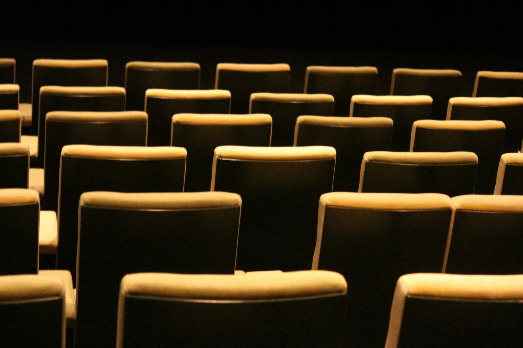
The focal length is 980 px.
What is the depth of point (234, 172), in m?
3.55
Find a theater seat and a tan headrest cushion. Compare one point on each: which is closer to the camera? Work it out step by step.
Theater seat: pixel (419, 172), depth ≈ 364.6 cm
Tan headrest cushion: pixel (236, 285), depth ≈ 247.7 cm
Comparison: 247.7 < 364.6
Closer: tan headrest cushion
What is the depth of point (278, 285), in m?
2.50
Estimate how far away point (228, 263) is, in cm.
310.5
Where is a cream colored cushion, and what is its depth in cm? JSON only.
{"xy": [48, 232], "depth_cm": 372.2}
